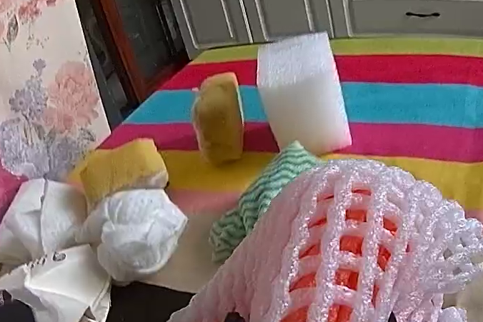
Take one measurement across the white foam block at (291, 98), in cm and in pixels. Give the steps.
True size ≈ 5.1 cm
Edges: (263, 106), (339, 87)
Size in pixels = √((339 − 263)² + (106 − 87)²) = 78 px
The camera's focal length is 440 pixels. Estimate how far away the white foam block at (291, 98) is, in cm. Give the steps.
Distance from the camera = focal length × true size ÷ size in pixels = 440 × 5.1 ÷ 78 = 28.8 cm
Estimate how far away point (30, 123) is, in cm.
58.1
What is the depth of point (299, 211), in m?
0.12
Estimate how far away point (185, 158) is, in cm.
34.5
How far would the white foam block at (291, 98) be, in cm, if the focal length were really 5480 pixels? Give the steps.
Distance from the camera = focal length × true size ÷ size in pixels = 5480 × 5.1 ÷ 78 = 358.3 cm
